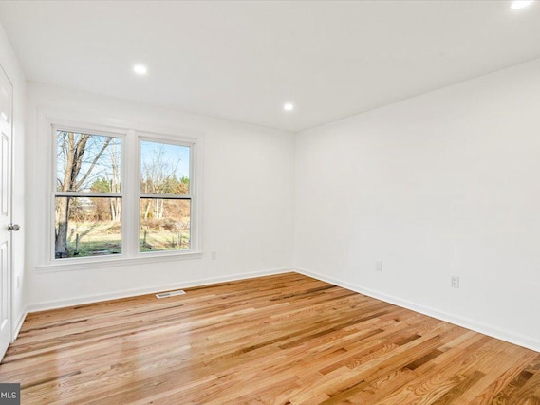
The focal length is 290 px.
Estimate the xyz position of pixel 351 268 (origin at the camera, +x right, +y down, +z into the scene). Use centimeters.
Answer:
(116, 95, 413)

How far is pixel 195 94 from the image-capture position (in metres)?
3.35

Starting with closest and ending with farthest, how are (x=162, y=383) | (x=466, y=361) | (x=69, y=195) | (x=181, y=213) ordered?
1. (x=162, y=383)
2. (x=466, y=361)
3. (x=69, y=195)
4. (x=181, y=213)

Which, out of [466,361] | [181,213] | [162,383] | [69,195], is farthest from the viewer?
[181,213]

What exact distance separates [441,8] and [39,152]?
3.87 meters

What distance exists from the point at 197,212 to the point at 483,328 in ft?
11.5

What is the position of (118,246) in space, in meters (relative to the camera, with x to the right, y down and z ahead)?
(-1.95, 0.56, 3.57)

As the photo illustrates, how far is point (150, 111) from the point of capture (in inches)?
146

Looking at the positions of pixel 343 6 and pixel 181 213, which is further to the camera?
pixel 181 213

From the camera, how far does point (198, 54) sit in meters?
2.48

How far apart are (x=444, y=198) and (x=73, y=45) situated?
3.82m

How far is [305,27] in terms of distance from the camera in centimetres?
212

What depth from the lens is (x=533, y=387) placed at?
2008mm

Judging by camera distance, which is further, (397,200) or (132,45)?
(397,200)

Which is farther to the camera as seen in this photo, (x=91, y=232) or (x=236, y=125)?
(x=236, y=125)

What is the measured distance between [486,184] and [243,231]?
3099 millimetres

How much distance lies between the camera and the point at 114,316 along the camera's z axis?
2926 millimetres

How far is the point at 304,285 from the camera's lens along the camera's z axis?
4.27 m

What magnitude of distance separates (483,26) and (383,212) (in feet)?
7.06

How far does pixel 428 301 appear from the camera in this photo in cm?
327

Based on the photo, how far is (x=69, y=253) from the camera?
3.26 meters

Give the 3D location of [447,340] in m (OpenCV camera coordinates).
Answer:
(1.59, 1.24, 2.63)

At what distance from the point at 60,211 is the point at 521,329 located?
15.8 feet
